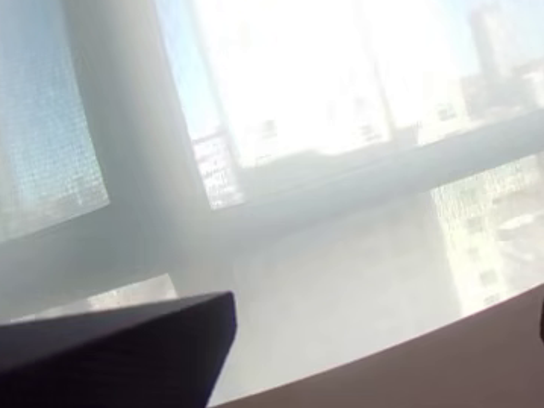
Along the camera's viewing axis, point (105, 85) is 664 mm out.
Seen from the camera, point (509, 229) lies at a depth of 715 mm.
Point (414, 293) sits 718 mm from the camera.
